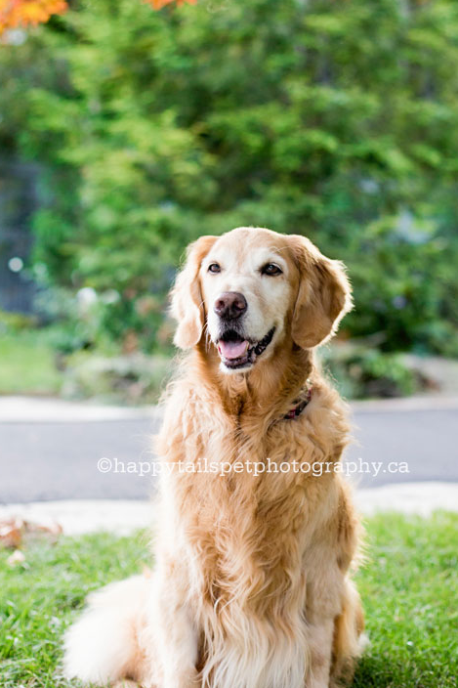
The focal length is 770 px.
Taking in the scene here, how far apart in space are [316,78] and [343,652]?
900 centimetres

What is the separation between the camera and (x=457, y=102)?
10932mm

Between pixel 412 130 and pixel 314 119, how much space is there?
1.61 m

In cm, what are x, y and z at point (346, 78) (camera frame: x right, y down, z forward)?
(157, -355, 1027)

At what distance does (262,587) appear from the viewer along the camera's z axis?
2342mm

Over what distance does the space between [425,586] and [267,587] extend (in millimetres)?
1436

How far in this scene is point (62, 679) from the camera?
2.61m

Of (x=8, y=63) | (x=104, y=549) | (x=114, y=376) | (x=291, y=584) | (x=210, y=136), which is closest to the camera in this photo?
(x=291, y=584)

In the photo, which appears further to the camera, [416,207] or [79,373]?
[416,207]

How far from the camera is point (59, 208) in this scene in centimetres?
1303

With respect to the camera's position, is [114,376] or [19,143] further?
[19,143]

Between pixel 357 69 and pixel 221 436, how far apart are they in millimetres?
8997

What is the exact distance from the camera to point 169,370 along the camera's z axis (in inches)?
119

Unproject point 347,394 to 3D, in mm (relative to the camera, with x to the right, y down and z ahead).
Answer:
(1332, 565, 8734)

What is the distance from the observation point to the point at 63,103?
11.6 meters

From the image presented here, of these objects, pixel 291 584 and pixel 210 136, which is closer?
pixel 291 584

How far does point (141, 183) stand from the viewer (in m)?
9.13

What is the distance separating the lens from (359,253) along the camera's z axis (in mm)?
9892

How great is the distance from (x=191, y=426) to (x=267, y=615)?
618 millimetres

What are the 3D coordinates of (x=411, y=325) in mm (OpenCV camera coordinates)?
(2495, -249, 10571)

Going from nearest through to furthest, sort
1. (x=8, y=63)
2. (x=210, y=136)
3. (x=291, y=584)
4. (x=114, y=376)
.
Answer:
(x=291, y=584), (x=114, y=376), (x=210, y=136), (x=8, y=63)

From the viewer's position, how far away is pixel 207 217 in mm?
9354

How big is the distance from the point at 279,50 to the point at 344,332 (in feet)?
12.5
